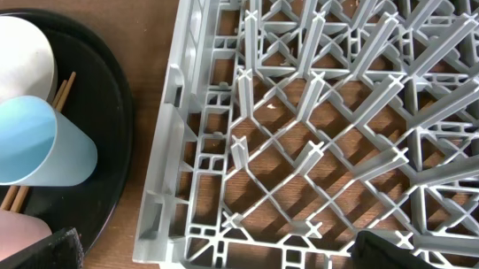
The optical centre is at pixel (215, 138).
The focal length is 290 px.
Quick one: the light blue cup relative to the gripper fingertips, in meters, axes x right, y up, z forward?
(-0.180, 0.022, 0.189)
